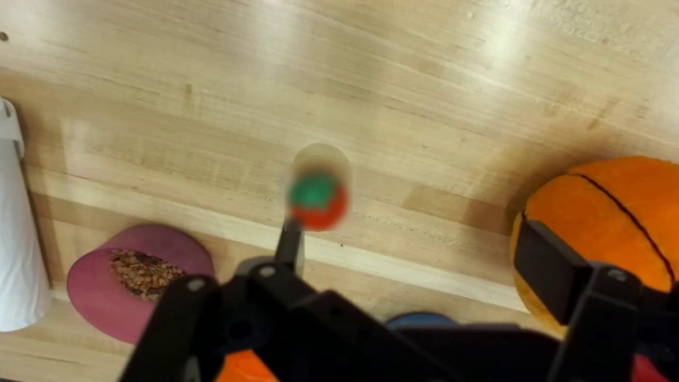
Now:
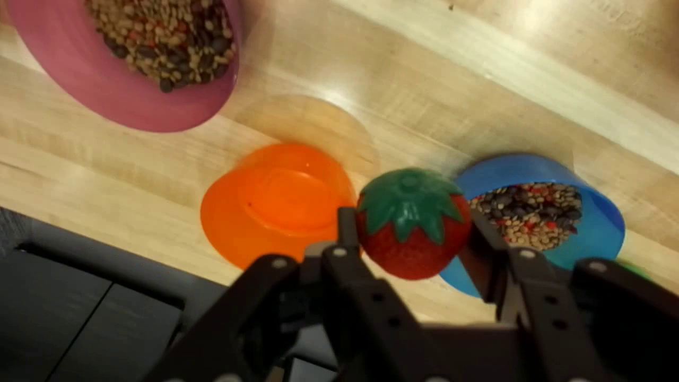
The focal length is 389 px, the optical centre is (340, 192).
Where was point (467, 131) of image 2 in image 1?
[375, 304]
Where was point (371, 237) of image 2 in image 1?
moved
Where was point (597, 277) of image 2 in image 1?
on the gripper
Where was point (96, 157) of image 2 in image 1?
[121, 347]
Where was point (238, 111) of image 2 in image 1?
hidden
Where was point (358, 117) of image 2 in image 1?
hidden
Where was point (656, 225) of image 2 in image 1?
hidden
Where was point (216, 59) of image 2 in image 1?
hidden
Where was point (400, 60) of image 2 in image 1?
[318, 272]
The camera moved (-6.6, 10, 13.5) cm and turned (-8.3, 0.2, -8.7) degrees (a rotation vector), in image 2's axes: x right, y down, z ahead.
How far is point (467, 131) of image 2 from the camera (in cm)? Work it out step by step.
Same point in image 1: (375, 304)
Lens distortion: small
With the camera's turn undone = (375, 304) rotated by (8.3, -0.2, 8.7) degrees = (360, 249)
Shift in y = 249 - 131 = 118 px
Pixels from centre = 249 - 192 = 57 px
Depth = (focal length * move down - pixels from centre * move ahead) / shift = (389 * 10 - 57 * 13.5) / 118 = (3890 - 769.5) / 118 = 3120.5 / 118 = 26.4 cm
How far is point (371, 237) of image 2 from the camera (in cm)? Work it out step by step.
Same point in image 1: it moved, so can't triangulate
Depth ~ 14.3 cm
